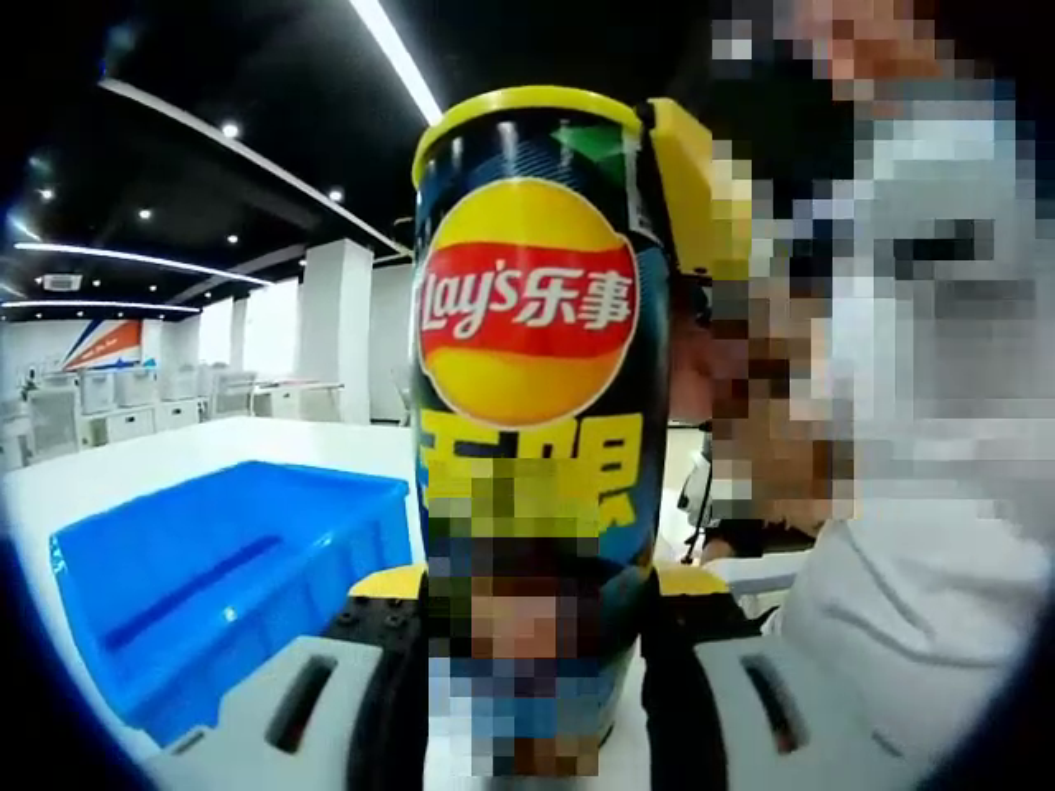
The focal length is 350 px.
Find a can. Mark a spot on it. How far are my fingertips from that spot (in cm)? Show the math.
Where the fingertips would meet: pixel (531, 535), depth ≈ 12.4 cm
Can: pixel (539, 333), depth ≈ 5.4 cm
Ahead = object depth − fingertip depth = 5.4 − 12.4 = -7.0 cm
Right of the fingertips ≈ 0.3 cm
Down from the fingertips ≈ -6.1 cm
Distance = √(ahead² + right² + down²) = √((-7.0)² + 0.3² + (-6.1)²) = 9.3 cm
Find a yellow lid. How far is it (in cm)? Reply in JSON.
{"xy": [497, 106], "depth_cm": 4.9}
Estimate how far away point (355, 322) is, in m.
3.79
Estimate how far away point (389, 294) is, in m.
4.64
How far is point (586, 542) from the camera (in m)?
0.06
